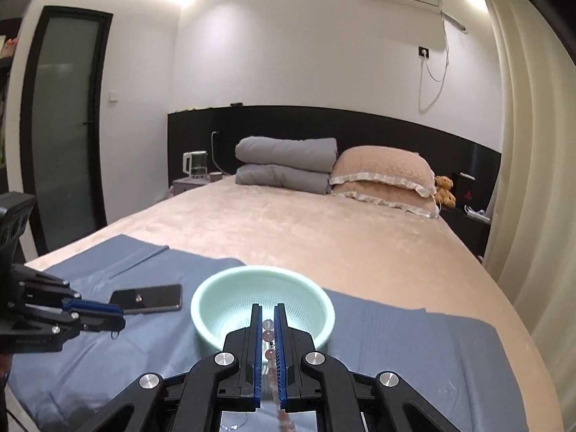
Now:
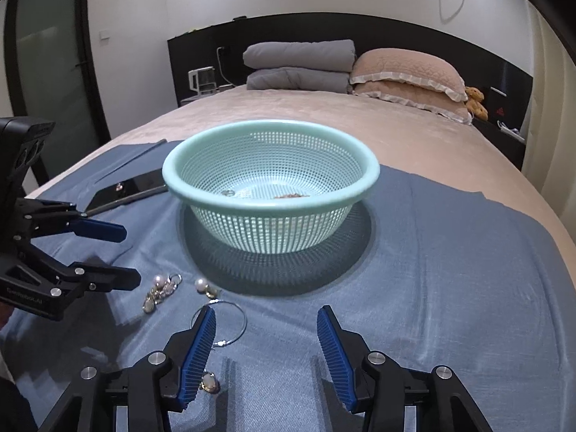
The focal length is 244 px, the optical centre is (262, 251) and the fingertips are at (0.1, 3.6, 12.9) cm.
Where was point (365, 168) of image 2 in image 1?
[326, 317]
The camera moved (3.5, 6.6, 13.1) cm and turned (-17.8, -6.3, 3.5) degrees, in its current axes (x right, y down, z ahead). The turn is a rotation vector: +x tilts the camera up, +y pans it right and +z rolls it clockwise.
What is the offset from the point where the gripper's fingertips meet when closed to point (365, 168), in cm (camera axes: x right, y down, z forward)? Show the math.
Same point in image 1: (326, 317)
Lens distortion: too large to triangulate
Depth ≈ 20.4 cm
Right of the camera ≈ 9.7 cm
Down from the camera ≈ -7.7 cm
Offset = (right, down, depth) − fingertips = (9.7, -7.7, 20.4) − (0.1, 3.6, 12.9) = (9.6, -11.3, 7.5) cm
Between the fingers? no
